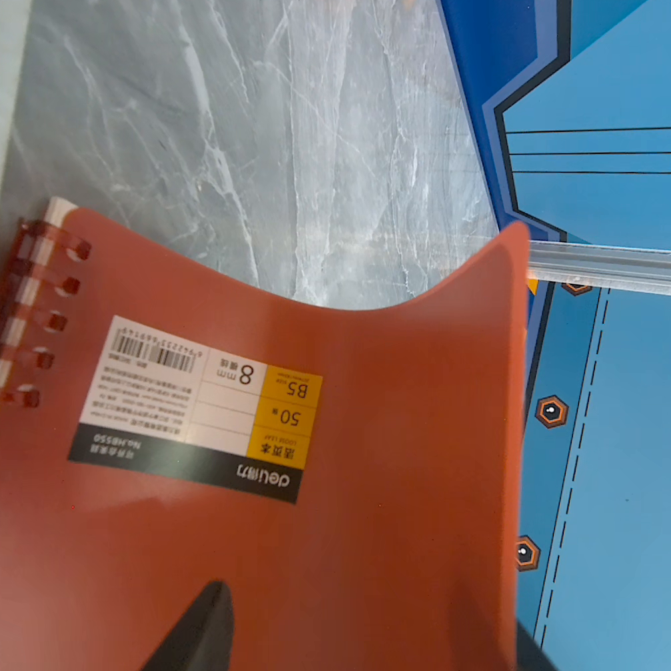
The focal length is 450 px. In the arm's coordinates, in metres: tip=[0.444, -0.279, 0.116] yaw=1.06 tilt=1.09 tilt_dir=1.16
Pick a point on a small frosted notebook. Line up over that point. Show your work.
Small frosted notebook: pixel (241, 465)
Spot straight below the gripper: (115, 491)
Error right in the image ~ 0.027 m
Error up in the image ~ -0.001 m
Image right, in the arm's axes = (cos(yaw), sin(yaw)) = (cos(1.06), sin(1.06)) = (0.489, 0.872)
Image up, in the arm's axes = (-sin(yaw), cos(yaw)) = (-0.872, 0.489)
Move = error right * image right + error up * image up = 0.027 * (0.489, 0.872) + (-0.001) * (-0.872, 0.489) = (0.014, 0.023) m
Target = tip + move = (0.444, -0.279) + (0.014, 0.023) = (0.458, -0.256) m
Length of the move = sqrt(0.014**2 + 0.023**2) = 0.027 m
Lined up already (within 0.02 m)? 0.027 >= 0.02, so no
